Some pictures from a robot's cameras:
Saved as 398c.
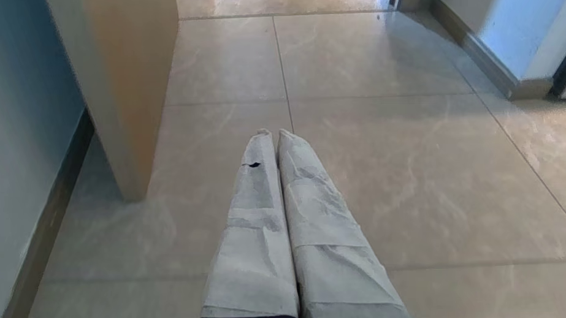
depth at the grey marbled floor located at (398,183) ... 106.2 centimetres
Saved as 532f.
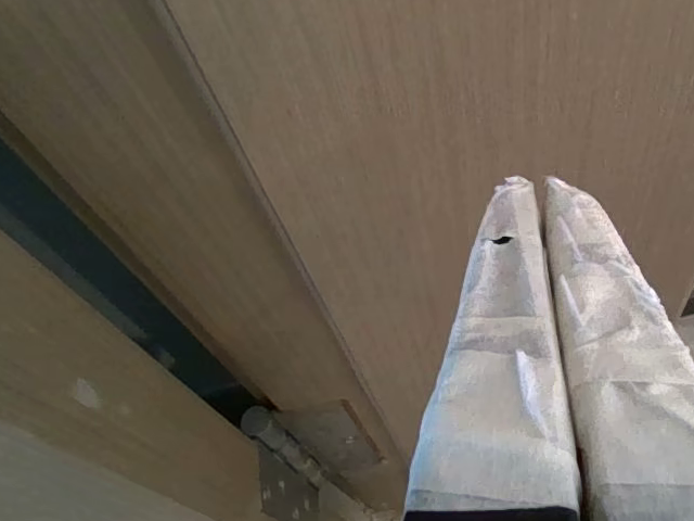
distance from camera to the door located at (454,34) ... 18.7 centimetres
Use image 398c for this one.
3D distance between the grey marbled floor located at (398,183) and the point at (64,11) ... 84.1 centimetres
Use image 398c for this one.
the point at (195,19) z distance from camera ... 170.2 centimetres
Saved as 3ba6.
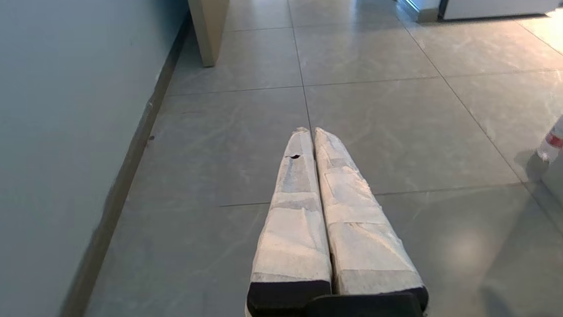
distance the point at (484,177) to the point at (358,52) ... 86.8 centimetres
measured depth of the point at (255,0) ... 218.3 centimetres
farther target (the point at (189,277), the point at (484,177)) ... the point at (484,177)
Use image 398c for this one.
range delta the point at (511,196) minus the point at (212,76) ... -34.1 centimetres
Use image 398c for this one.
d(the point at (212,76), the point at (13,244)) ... 84.7 centimetres
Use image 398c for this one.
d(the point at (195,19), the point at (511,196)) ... 133.5 centimetres
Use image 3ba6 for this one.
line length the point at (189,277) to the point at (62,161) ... 39.6 centimetres
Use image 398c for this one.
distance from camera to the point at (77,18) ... 63.2 centimetres
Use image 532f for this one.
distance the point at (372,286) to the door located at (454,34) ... 13.7 centimetres
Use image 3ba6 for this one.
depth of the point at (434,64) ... 149.5 centimetres
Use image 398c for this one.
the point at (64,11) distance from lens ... 62.0 centimetres
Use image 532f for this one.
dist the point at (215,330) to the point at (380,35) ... 21.1 centimetres
